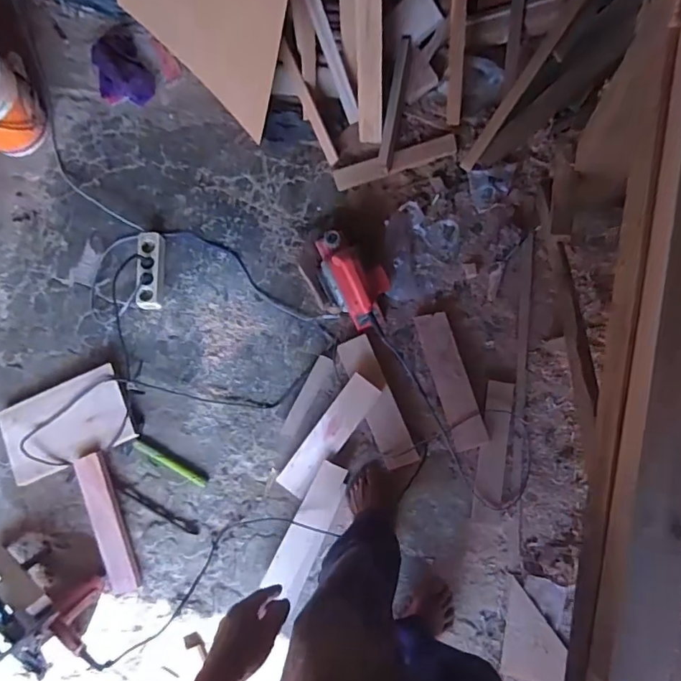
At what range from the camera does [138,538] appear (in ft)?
4.163

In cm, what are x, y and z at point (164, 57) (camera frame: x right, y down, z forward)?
(-49.5, -79.7, 160.0)

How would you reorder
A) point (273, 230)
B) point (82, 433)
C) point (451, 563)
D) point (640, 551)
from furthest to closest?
point (273, 230), point (82, 433), point (451, 563), point (640, 551)

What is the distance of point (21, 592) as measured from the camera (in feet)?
3.878

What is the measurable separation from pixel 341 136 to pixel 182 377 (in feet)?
2.563

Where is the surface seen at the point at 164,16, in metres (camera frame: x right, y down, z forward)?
(-0.474, -0.876, 1.548)

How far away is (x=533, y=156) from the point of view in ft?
4.497

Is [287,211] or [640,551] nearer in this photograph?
[640,551]

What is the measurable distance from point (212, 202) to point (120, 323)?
419mm

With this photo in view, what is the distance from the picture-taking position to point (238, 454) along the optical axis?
1.292m

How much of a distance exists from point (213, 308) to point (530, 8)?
44.15 inches

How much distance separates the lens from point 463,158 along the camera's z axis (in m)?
1.400

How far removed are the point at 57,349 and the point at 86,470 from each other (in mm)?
361

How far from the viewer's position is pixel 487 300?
131.3 centimetres

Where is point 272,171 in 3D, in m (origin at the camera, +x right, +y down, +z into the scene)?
(-0.184, -0.460, 1.496)

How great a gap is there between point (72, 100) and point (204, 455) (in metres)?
1.135

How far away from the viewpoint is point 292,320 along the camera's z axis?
4.472 feet

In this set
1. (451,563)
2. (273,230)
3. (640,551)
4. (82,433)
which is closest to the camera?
(640,551)

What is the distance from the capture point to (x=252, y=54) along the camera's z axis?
4.502ft

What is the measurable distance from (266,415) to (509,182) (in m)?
0.889

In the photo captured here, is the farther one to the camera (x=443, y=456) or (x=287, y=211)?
(x=287, y=211)

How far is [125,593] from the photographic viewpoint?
1.245 meters

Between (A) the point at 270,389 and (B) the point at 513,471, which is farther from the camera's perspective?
(A) the point at 270,389
